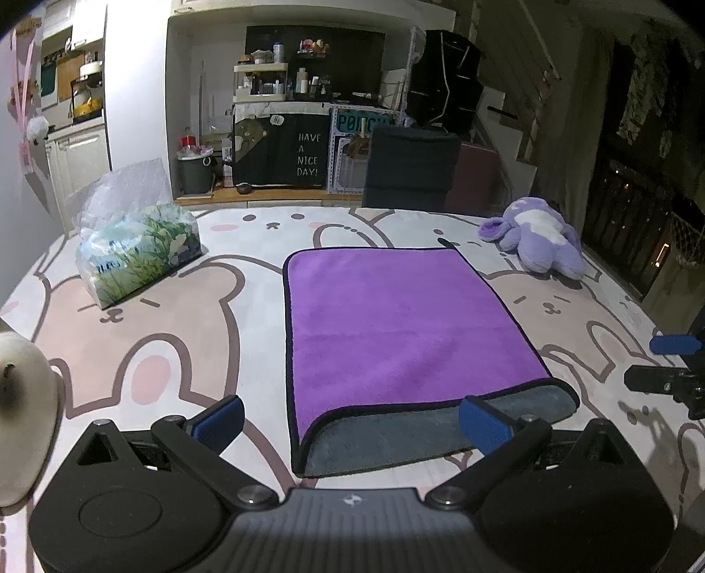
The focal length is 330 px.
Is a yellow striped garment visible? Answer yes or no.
No.
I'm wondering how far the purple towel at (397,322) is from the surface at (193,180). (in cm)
204.2 centimeters.
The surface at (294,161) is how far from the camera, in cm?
192.3 centimeters.
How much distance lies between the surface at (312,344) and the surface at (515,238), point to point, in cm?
44.8 centimeters.
